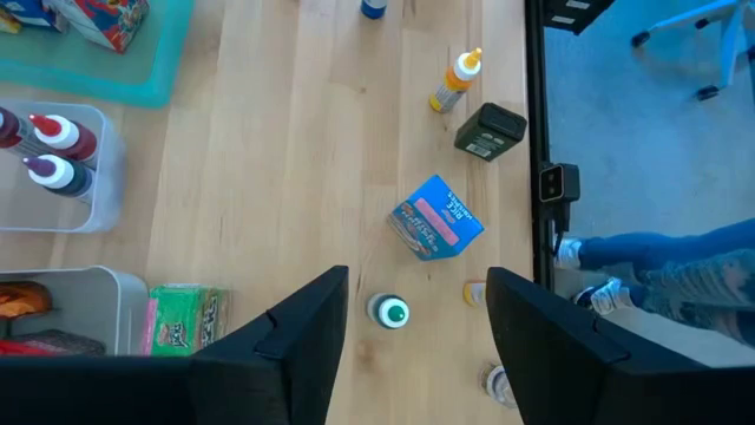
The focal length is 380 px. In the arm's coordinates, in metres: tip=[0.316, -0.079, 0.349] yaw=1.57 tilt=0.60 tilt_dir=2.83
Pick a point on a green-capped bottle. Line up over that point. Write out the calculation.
Green-capped bottle: pixel (389, 312)
Going straight down, the gripper lands at: (330, 297)
Gap right in the picture ~ 0.050 m
Gap up in the picture ~ -0.015 m
Picture right, in the arm's axes = (cos(yaw), sin(yaw)) = (cos(1.57), sin(1.57)) = (0.001, 1.000)
Picture up, in the arm's axes = (-sin(yaw), cos(yaw)) = (-1.000, 0.001)
Move = gap right * picture right + gap up * picture up = 0.050 * (0.001, 1.000) + (-0.015) * (-1.000, 0.001) = (0.015, 0.050) m
New position = tip + move = (0.316, -0.079) + (0.015, 0.050) = (0.331, -0.029) m
Length of the move = sqrt(0.015**2 + 0.050**2) = 0.052 m
Already lined up (within 0.02 m)? 0.052 >= 0.02, so no
